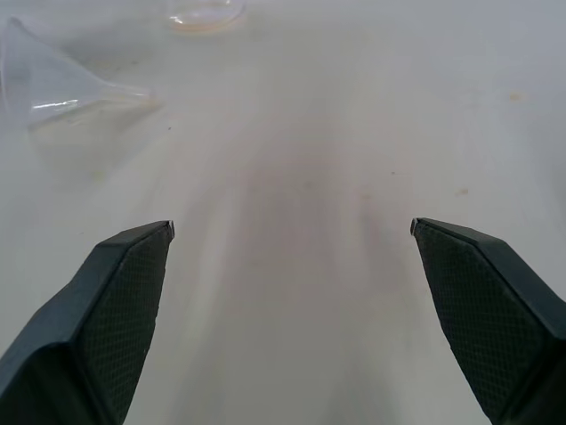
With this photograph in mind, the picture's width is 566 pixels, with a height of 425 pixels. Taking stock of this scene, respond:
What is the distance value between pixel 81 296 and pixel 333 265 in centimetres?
9.7

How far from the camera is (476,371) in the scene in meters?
0.072

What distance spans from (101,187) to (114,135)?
0.126 ft

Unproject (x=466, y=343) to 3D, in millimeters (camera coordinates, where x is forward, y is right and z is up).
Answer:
(75, 40, -28)

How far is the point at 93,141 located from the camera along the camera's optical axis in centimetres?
19.4

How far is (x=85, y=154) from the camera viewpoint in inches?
7.42

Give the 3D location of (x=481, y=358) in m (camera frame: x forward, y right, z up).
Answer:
(0.071, 0.040, -0.029)

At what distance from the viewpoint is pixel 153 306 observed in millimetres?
85

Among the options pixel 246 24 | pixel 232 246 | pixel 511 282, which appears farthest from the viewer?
pixel 246 24

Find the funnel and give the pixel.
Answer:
(60, 84)

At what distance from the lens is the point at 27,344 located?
0.176 feet

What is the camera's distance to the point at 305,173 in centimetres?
17.3

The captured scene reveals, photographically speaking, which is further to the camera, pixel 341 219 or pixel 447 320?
pixel 341 219

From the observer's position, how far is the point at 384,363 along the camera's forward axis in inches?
4.26

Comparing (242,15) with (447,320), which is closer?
(447,320)

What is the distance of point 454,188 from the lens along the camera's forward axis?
16.3 centimetres

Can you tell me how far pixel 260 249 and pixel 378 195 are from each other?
2.37 inches
